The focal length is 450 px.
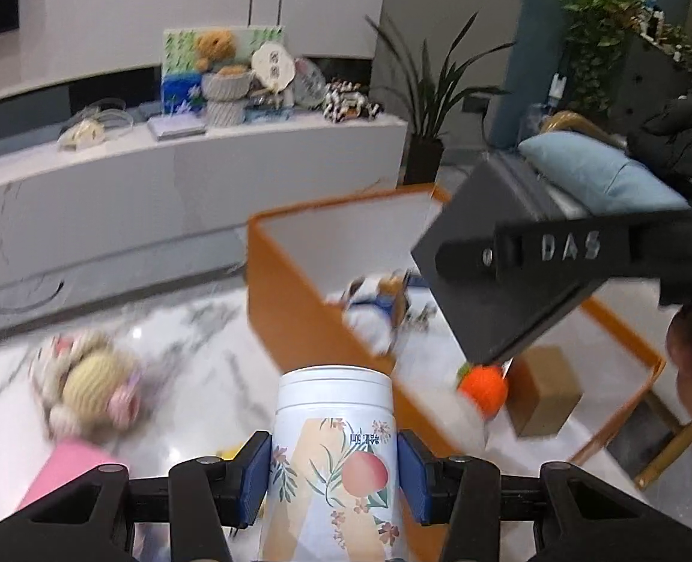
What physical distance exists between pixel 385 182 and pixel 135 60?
3.111 ft

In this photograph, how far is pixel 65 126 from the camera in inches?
45.28

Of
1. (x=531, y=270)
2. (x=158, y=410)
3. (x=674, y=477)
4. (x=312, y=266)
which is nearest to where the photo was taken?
(x=531, y=270)

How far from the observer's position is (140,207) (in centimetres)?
115.7

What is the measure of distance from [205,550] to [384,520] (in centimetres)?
6.2

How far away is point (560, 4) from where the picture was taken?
1721 mm

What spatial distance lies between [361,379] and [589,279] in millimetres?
71

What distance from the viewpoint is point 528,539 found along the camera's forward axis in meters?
0.272

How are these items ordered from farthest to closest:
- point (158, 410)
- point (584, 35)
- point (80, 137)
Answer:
point (584, 35)
point (80, 137)
point (158, 410)

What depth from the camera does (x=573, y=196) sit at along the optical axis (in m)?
0.811

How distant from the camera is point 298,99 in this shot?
1.398m

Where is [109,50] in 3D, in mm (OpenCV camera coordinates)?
(-683, -706, 1067)

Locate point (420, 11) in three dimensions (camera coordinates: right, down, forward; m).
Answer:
(0.285, -1.053, 1.494)

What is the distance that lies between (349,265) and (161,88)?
111.9 cm

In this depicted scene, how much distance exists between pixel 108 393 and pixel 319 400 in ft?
0.716

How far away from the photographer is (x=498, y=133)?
81.86 inches

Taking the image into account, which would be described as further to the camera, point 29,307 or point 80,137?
point 80,137

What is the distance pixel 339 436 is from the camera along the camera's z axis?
4.62 inches

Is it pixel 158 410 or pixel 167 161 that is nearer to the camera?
pixel 158 410

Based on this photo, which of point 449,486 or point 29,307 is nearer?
point 449,486

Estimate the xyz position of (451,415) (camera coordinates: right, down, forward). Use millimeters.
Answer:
(67, 84, 269)

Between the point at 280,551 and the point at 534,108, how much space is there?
228.8cm

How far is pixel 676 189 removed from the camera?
68.4 cm
